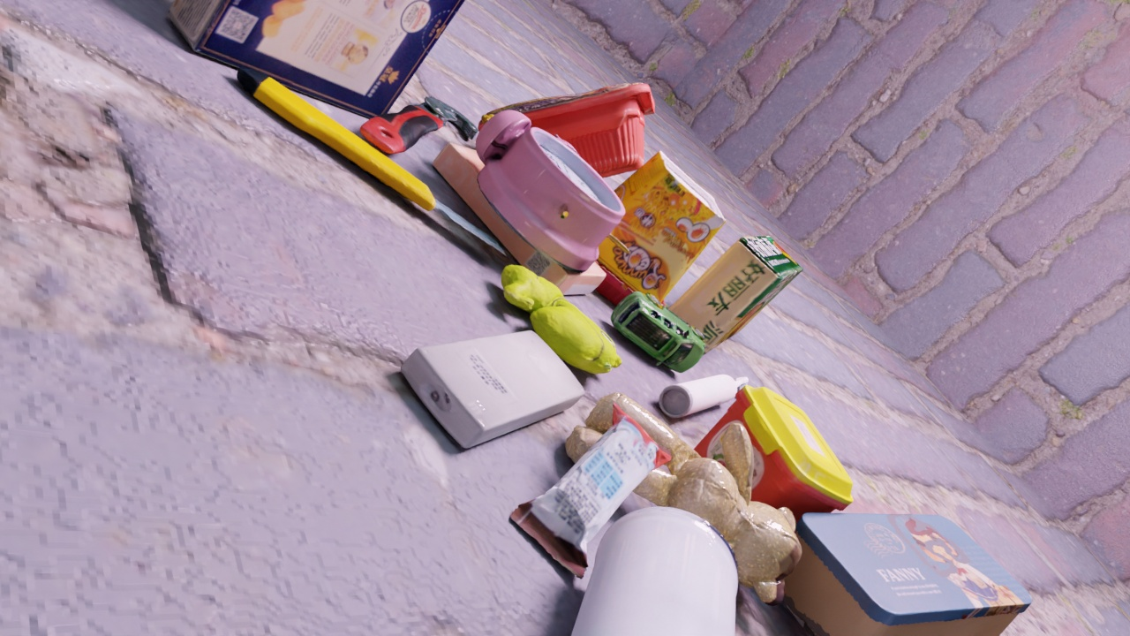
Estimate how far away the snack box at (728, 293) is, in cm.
92.0
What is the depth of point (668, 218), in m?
0.71
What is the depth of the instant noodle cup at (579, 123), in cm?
80.4
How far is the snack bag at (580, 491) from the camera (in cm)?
41.5
